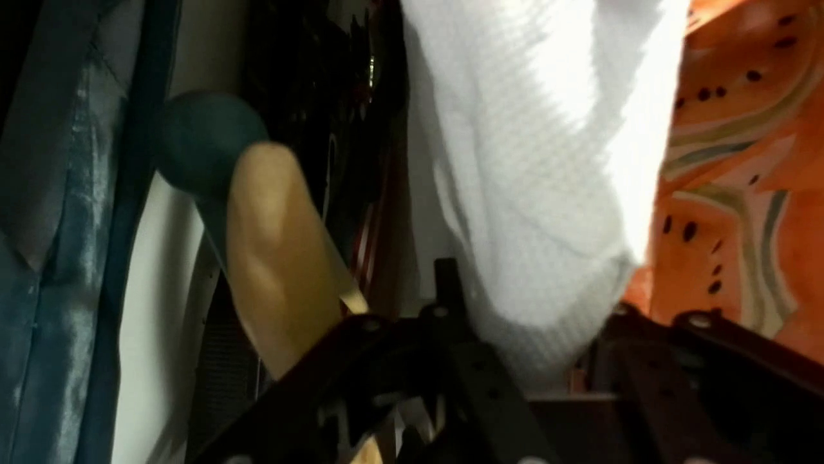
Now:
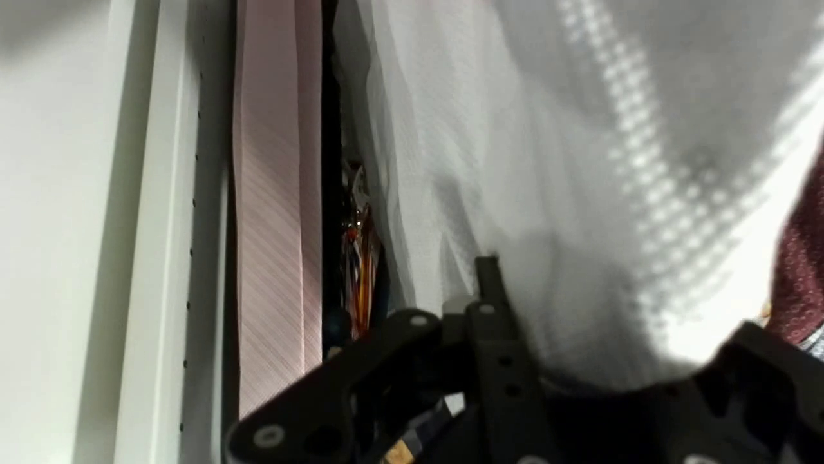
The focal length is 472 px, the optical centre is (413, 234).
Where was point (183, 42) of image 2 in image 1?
out of view
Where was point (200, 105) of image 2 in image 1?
out of view
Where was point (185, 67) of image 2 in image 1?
out of view
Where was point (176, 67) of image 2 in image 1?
out of view
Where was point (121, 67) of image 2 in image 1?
out of view
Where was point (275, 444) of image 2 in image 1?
on the gripper
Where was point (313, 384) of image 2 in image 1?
on the gripper
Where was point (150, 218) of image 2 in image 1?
out of view
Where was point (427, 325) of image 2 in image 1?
on the gripper
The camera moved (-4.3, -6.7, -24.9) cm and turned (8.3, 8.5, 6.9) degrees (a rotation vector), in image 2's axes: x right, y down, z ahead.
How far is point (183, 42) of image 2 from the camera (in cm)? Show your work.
In image 1: out of view, so can't triangulate
Depth ≈ 29.5 cm
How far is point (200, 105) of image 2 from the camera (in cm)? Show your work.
In image 1: out of view, so can't triangulate
Depth ≈ 30.5 cm
